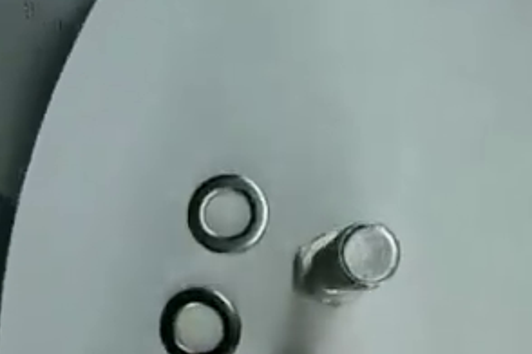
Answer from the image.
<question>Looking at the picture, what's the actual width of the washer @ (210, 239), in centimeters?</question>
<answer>3.5</answer>
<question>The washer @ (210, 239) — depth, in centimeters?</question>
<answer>16.7</answer>
